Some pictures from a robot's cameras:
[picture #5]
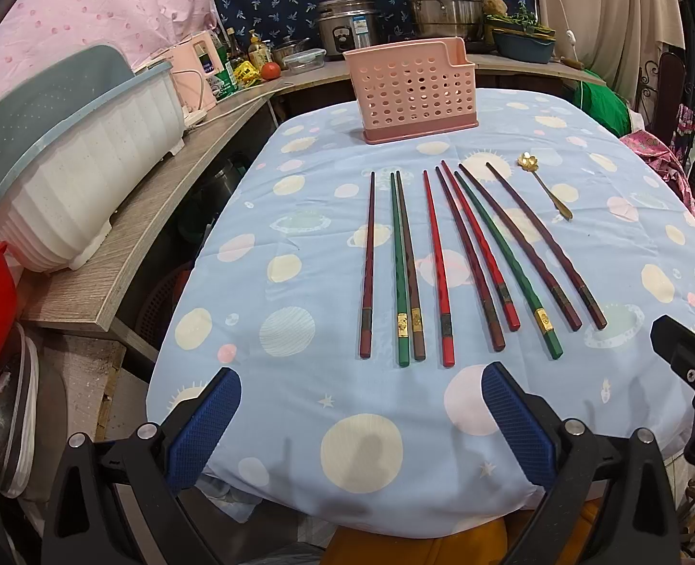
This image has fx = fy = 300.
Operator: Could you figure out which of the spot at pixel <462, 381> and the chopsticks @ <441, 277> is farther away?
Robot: The chopsticks @ <441, 277>
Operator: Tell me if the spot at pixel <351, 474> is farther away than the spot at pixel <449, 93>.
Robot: No
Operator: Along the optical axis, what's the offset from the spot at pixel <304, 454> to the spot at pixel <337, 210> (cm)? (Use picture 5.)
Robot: 15.1 centimeters
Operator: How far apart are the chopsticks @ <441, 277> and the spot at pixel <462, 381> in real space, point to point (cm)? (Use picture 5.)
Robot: 8.5 centimeters
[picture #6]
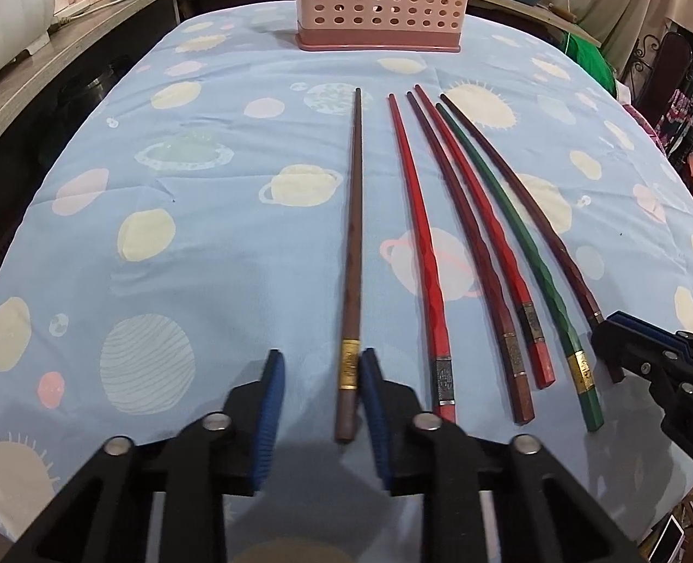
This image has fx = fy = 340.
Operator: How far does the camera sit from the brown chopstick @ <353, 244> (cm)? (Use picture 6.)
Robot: 15.7 centimeters
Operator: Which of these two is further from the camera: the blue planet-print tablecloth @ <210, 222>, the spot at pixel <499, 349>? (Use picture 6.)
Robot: The blue planet-print tablecloth @ <210, 222>
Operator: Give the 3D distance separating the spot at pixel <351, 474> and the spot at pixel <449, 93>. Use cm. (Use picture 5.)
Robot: 46.7 centimeters
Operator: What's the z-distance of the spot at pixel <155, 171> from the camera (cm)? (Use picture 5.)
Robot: 42.9 centimeters
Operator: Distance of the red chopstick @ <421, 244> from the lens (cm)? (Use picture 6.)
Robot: 16.0 centimeters
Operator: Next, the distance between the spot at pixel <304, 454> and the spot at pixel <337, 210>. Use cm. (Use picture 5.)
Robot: 24.6 centimeters
